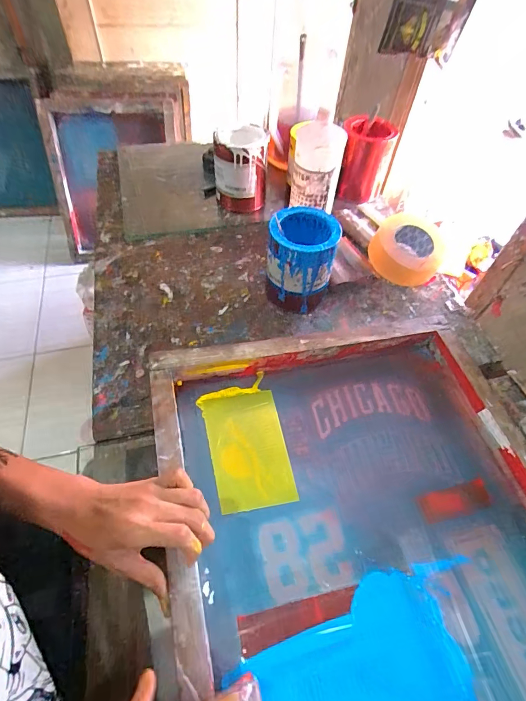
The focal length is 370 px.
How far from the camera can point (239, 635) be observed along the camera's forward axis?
0.35m

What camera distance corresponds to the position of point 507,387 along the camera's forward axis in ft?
1.86

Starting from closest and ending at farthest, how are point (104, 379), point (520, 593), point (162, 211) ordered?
point (520, 593) → point (104, 379) → point (162, 211)

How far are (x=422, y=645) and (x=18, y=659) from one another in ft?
1.18

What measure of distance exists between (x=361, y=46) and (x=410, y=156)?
281mm

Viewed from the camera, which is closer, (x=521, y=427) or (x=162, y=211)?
(x=521, y=427)

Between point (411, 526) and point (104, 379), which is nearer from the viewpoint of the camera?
point (411, 526)

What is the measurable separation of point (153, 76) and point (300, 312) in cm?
121.5

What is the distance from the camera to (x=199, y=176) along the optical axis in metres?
0.85

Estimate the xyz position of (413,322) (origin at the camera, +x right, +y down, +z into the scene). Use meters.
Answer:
(0.232, -0.044, 0.572)

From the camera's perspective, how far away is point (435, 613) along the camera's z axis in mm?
383

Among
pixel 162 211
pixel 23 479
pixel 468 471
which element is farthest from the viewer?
pixel 162 211

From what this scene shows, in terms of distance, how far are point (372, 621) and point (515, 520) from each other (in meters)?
0.21

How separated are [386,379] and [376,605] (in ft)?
0.93

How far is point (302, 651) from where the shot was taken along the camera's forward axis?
0.35m

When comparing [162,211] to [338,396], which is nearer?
[338,396]

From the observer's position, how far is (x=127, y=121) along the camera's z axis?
4.173 ft

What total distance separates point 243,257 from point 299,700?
629 millimetres

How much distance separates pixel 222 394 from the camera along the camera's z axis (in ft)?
1.67

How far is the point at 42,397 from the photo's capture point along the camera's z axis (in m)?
1.28

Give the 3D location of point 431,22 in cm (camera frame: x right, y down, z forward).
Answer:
(29.9, -58.3, 65.8)

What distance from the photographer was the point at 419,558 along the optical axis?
41.4 cm

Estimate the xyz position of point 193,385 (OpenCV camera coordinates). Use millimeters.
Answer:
(-97, 49, 513)
